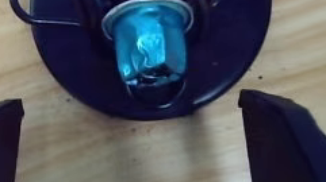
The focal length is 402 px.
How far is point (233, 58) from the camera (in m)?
0.177
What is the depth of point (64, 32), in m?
0.186
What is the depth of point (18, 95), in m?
0.192
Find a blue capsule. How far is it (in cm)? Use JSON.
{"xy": [148, 50], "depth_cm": 14.6}
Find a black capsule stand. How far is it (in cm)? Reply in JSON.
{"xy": [85, 70], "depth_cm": 18.3}
